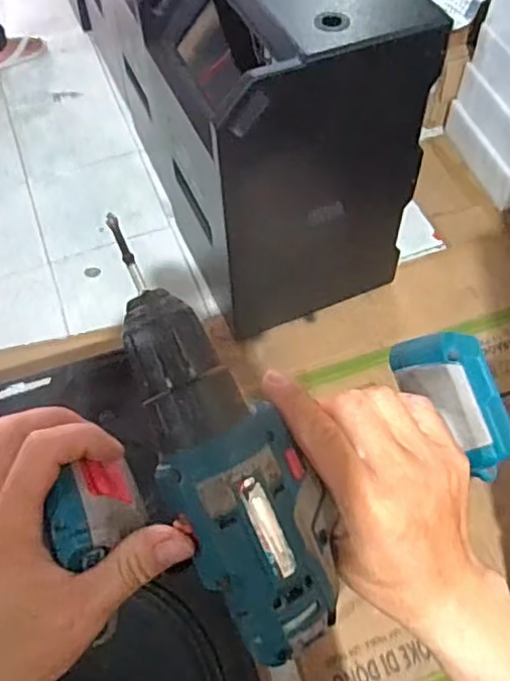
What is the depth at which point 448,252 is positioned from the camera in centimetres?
199.6

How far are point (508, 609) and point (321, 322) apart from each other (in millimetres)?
1568

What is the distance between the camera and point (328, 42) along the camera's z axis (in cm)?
120.9

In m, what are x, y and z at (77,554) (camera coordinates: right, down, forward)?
(-0.081, 0.097, 0.302)

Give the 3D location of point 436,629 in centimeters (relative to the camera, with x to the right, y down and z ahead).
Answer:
(9.2, 14.4, 32.3)

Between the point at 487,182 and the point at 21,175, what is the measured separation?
1.62 meters

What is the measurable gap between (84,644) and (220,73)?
1.64 m

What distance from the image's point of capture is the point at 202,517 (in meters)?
0.30

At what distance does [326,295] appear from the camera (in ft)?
5.97

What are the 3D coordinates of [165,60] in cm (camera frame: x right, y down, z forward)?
(-20.1, -64.6, 144.1)

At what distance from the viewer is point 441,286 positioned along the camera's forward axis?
6.425 ft

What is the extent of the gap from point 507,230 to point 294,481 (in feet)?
6.58

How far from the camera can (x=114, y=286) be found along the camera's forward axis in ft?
6.61

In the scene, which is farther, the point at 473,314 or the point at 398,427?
the point at 473,314

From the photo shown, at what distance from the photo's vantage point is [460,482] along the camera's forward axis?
33.1 centimetres

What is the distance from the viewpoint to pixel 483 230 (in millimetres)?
2094

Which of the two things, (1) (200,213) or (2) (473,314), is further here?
(2) (473,314)

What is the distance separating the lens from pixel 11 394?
44.97 inches

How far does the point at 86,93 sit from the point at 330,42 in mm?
1571

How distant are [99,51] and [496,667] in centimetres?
276.8

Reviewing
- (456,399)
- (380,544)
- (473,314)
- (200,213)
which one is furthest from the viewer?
(473,314)

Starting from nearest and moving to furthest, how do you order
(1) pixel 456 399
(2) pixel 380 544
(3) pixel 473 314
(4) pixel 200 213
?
(2) pixel 380 544, (1) pixel 456 399, (4) pixel 200 213, (3) pixel 473 314

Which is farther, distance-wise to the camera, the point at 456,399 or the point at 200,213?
the point at 200,213
